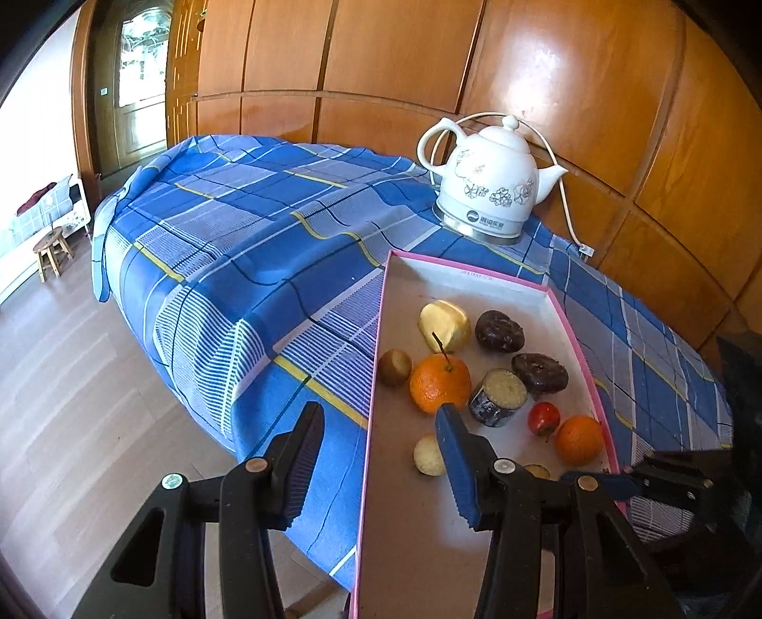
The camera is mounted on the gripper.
To fit around the kiwi, the fingers should spread 22 mm.
The range from the camera to the stemmed orange is 175 mm.
Looking through the camera, the kiwi is about 191 mm away.
Of the white ceramic kettle and the pale round fruit, the one with the larger depth is the white ceramic kettle.
